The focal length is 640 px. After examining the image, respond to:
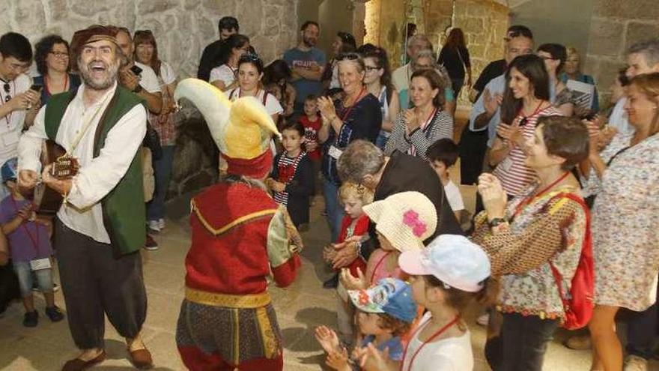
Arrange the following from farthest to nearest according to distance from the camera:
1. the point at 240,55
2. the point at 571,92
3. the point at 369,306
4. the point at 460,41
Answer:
the point at 460,41, the point at 240,55, the point at 571,92, the point at 369,306

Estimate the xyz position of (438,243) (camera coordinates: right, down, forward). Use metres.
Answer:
(0.38, 0.20, 2.21)

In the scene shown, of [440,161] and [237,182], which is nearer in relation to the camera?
[237,182]

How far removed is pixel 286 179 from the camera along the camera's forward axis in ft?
16.4

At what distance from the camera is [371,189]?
3262 millimetres

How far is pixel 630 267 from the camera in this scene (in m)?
3.31

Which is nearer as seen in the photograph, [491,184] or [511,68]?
[491,184]

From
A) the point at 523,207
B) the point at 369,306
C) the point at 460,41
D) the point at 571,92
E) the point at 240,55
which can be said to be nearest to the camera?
the point at 369,306

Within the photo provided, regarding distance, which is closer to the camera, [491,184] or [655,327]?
[491,184]

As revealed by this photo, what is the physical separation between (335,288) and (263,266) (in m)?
2.31

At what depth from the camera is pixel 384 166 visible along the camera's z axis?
10.4 feet

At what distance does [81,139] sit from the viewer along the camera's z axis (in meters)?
3.17

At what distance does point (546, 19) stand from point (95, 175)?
5.59 m

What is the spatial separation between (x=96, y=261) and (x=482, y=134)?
12.1 feet

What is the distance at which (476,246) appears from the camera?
7.36 ft

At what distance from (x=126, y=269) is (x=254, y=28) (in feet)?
16.0

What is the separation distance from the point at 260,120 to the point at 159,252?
327 centimetres

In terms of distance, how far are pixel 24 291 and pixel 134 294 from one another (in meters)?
0.99

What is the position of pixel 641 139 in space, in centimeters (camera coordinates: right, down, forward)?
(160, -23, 328)

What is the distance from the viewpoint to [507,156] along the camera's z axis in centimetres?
412

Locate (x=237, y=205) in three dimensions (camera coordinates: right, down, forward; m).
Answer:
(-0.35, 0.08, 2.45)

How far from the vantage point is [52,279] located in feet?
14.2

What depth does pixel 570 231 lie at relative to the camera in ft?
8.83
